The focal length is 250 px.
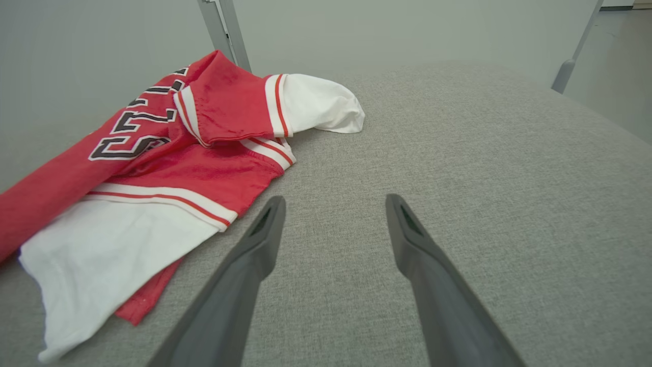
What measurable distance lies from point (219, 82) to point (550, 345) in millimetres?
311

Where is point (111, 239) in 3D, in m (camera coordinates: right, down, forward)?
(-0.152, 0.039, 0.174)

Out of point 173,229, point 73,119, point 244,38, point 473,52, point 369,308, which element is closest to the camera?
point 369,308

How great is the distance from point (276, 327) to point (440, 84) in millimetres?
347

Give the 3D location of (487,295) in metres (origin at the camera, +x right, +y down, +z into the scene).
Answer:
(0.095, 0.066, 0.146)

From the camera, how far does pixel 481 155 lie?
223mm

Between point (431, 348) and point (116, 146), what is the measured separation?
0.260m

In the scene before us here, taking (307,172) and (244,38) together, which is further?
(244,38)

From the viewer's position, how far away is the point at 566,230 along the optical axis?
0.168m

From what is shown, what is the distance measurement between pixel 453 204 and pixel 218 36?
69.4cm

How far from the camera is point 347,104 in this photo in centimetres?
26.3

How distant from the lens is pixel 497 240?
0.167 m

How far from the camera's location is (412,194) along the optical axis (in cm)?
19.7

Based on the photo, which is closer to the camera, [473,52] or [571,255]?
[571,255]

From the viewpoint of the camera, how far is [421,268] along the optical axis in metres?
0.074

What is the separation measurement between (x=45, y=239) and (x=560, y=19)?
110.5 cm

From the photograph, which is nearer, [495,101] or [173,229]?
[173,229]

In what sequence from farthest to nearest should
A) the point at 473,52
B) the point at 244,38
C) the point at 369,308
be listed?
the point at 473,52 > the point at 244,38 > the point at 369,308

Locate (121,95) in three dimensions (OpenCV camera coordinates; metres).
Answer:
(-0.583, -0.253, 0.699)

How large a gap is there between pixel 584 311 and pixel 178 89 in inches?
13.59

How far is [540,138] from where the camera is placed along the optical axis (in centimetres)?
23.8

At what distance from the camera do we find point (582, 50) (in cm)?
75.4

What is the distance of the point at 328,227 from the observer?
0.597 feet
